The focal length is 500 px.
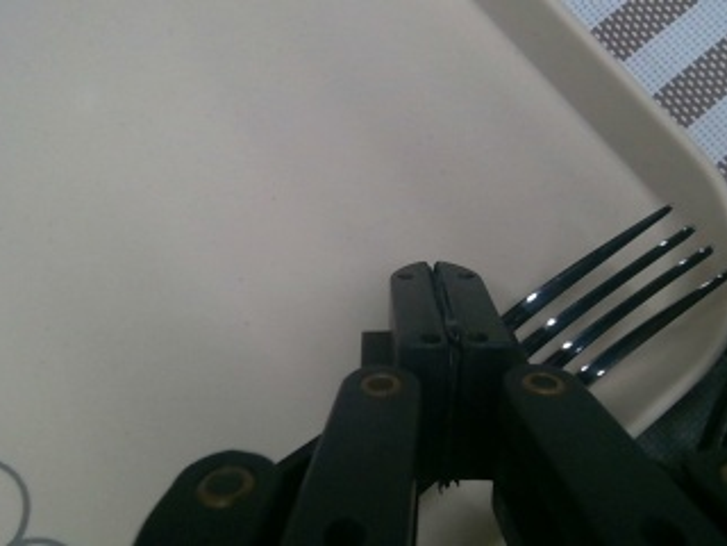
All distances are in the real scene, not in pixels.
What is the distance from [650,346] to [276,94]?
0.350 feet

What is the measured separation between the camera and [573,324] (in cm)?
11.1

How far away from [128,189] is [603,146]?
0.115 m

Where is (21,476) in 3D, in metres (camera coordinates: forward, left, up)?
(0.116, 0.078, -0.046)

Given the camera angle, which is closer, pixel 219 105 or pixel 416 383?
pixel 416 383

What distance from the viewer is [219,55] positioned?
126mm

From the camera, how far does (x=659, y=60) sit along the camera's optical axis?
121 millimetres

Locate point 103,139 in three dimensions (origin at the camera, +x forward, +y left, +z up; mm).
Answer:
(126, 65, 33)

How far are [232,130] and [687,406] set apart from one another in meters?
0.123

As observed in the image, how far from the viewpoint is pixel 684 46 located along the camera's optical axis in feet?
0.397

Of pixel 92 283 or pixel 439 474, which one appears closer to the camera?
pixel 439 474

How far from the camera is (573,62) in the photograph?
4.33 inches

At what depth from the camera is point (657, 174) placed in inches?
4.24

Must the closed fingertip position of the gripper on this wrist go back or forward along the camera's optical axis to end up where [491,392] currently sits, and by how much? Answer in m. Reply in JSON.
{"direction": "back", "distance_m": 0.040}

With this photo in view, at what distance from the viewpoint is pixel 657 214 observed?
11.0 cm

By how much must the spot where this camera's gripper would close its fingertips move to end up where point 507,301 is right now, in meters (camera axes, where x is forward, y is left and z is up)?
(0.001, -0.019, 0.000)

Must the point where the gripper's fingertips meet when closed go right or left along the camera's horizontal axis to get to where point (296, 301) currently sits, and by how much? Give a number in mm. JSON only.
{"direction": "left", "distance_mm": 30}

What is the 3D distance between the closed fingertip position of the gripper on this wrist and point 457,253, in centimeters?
1.4

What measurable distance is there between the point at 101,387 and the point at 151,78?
0.077 meters

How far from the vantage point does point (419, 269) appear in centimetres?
11.4

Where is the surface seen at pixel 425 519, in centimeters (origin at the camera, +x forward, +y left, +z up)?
(9.3, -1.2, -4.7)

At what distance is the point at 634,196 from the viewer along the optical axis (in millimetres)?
112

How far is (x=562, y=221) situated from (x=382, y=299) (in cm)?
4.6

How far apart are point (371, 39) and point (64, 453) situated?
122 millimetres

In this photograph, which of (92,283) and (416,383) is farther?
(92,283)
